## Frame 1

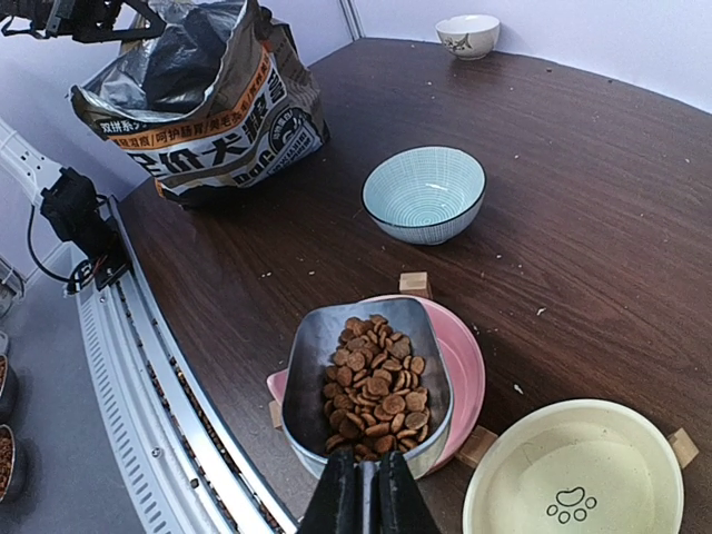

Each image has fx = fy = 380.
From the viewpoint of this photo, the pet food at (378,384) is 5.5 inches away.
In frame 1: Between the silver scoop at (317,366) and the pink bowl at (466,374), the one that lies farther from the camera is the pink bowl.
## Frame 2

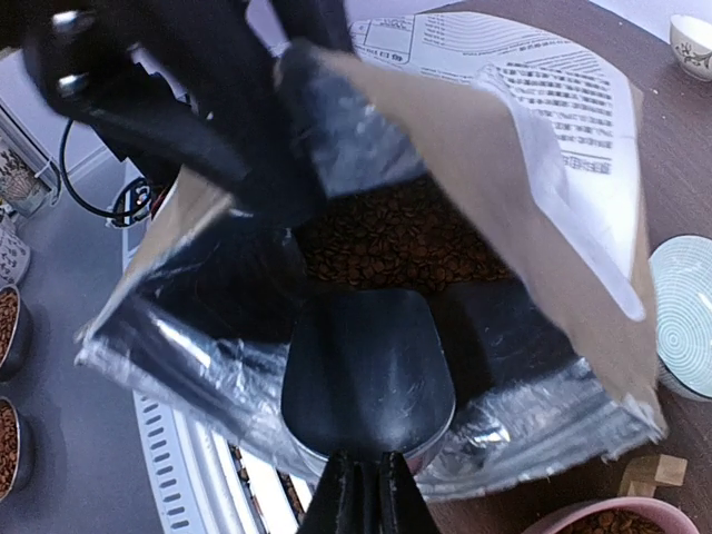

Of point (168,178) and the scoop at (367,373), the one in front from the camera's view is the scoop at (367,373).
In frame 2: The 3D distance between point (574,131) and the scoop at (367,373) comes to 4.5 inches.
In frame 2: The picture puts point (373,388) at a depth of 4.3 inches.
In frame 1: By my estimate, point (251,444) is 10.8 inches from the camera.
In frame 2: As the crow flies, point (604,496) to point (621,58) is 20.6 inches.
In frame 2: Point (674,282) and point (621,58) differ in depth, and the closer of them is point (674,282).
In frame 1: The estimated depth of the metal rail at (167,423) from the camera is 12.0 inches.
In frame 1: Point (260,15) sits 10.8 inches from the camera.
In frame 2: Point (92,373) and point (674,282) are 19.5 inches apart.
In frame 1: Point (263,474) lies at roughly 10.1 inches from the camera.
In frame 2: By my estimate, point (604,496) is 6.8 inches from the camera.
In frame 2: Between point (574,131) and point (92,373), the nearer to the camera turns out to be point (574,131).
